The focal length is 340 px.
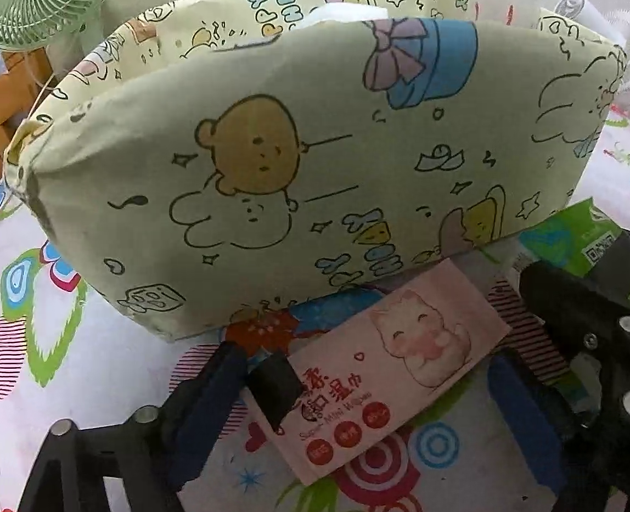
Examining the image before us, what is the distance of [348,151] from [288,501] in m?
0.11

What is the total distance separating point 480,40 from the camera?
5.7cm

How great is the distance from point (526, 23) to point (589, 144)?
57 mm

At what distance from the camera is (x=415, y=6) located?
16.8cm

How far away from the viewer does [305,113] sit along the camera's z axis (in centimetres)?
6.2

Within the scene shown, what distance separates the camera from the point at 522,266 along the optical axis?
0.336ft

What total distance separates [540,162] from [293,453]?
5.14 inches

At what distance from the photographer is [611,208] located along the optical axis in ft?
0.47

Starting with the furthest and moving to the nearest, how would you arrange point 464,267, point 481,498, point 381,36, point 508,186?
point 464,267 > point 508,186 > point 481,498 > point 381,36

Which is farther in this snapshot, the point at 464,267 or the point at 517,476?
the point at 464,267

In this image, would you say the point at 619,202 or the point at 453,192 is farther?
the point at 619,202

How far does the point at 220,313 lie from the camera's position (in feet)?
0.36

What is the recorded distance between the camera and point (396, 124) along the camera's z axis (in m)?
0.07

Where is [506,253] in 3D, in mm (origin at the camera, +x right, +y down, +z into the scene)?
(85, -1, 134)

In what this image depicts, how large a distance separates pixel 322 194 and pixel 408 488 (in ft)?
0.31

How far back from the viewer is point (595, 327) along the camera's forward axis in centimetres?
6.4

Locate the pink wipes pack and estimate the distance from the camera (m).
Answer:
[390, 365], 0.104 m

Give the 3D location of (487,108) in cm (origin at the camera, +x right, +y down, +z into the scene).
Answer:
(4.3, -3.8, 7.2)
